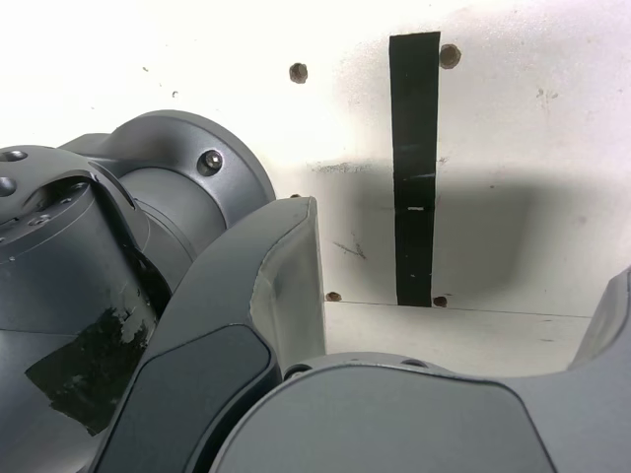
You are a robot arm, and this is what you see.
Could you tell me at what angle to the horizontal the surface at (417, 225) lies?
0 degrees
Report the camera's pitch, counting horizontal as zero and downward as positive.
53 degrees
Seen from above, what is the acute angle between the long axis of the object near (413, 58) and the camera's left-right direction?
82 degrees
